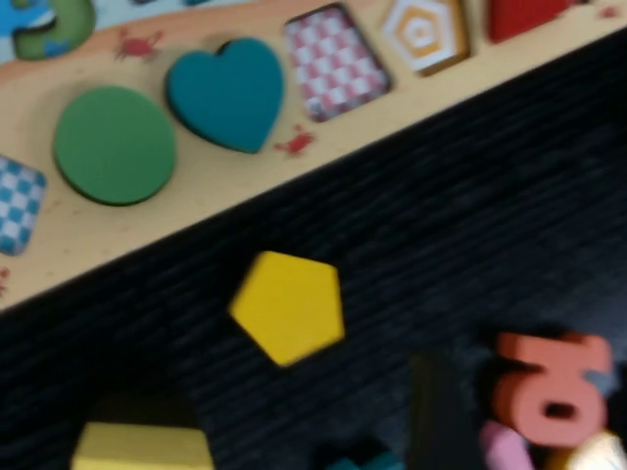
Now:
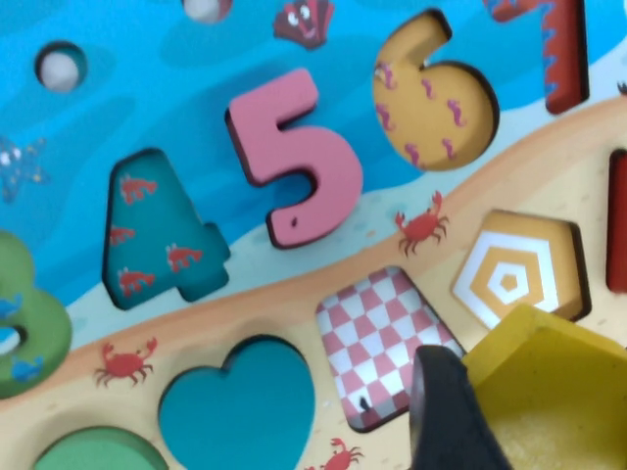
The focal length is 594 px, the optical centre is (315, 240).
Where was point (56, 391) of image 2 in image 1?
[82, 58]
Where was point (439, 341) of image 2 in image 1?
[371, 69]
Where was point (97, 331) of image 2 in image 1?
[116, 18]
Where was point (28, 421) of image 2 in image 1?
[60, 77]
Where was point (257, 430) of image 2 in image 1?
[242, 99]
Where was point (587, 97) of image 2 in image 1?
out of view
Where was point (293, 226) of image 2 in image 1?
out of view
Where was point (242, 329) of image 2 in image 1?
[229, 32]
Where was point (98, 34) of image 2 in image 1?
out of view
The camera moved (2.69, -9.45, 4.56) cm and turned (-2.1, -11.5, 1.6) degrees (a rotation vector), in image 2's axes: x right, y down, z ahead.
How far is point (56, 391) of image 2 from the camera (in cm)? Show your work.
In image 1: (82, 58)
Lens distortion: small
With the camera's turn undone = (82, 58) rotated by (2.1, 11.5, -1.6) degrees = (204, 50)
Shift in y = 50 - 391 = -341 px
Pixels from centre = 50 - 240 = -190 px
Depth = (focal length * move down - pixels from centre * move ahead) / shift = (594 * (-9.45) - (-190) * 4.56) / (-341) = (-5613.3 - (-866.4)) / (-341) = -4746.9 / (-341) = 13.9 cm
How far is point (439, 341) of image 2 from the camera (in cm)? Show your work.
In image 1: (371, 69)
Lens distortion: small
With the camera's turn undone = (371, 69) rotated by (2.1, 11.5, -1.6) degrees = (491, 34)
Shift in y = 34 - 341 = -307 px
Pixels from centre = 34 - 240 = -206 px
Depth = (focal length * move down - pixels from centre * move ahead) / shift = (594 * (-9.45) - (-206) * 4.56) / (-307) = (-5613.3 - (-939.36)) / (-307) = -4673.94 / (-307) = 15.2 cm
